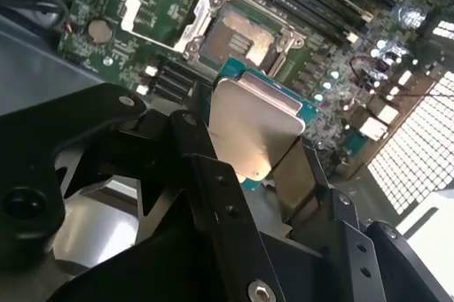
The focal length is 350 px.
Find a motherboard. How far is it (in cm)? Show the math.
Location: (289, 1)
Opposite edges: (63, 35), (418, 35)
Apparent size = 418 - 63 = 355 px
Physical size ≈ 32.8 cm
Distance = focal length × physical size / apparent size = 350 × 32.8 / 355 = 32.3 cm
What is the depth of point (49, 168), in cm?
7.1
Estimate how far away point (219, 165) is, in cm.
9.2
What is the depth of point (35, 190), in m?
0.07
